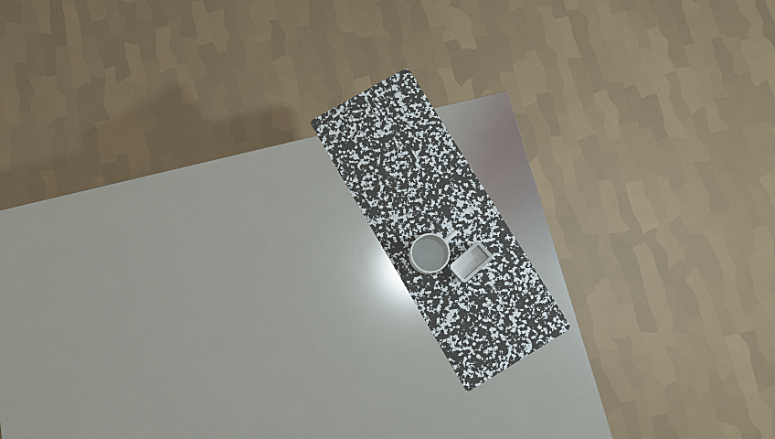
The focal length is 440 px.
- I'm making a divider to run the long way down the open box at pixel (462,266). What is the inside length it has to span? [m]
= 0.07
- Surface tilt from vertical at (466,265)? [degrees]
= 90
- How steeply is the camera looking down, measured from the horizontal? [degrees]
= 81
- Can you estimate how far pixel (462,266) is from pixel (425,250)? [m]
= 0.09
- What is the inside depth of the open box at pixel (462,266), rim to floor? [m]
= 0.02
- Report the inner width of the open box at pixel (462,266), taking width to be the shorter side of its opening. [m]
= 0.03
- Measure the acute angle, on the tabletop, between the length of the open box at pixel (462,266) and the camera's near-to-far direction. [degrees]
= 50
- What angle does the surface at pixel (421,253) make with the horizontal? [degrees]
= 0
